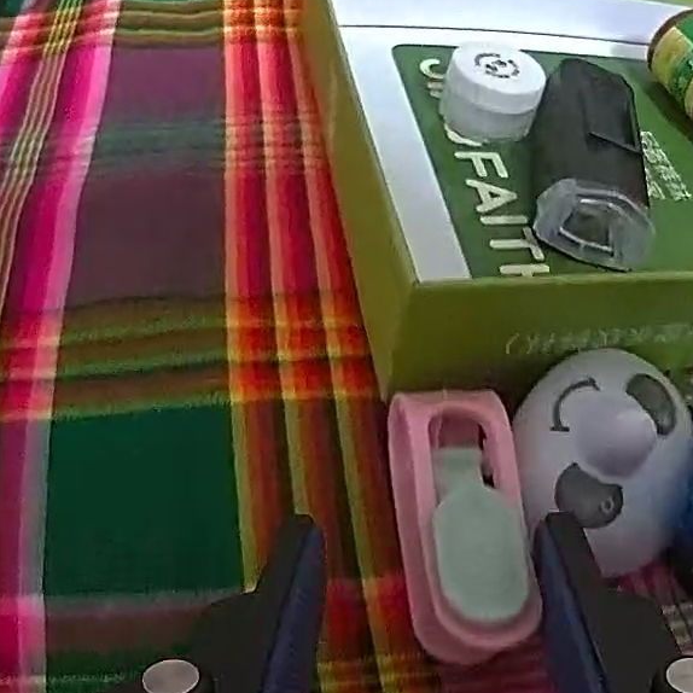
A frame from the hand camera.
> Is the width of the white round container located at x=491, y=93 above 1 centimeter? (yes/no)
Yes
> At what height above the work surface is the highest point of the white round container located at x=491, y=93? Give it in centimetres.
2 centimeters
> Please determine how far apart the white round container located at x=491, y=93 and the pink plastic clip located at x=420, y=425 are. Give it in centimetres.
10 centimeters
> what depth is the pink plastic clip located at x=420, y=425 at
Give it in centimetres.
12 centimeters
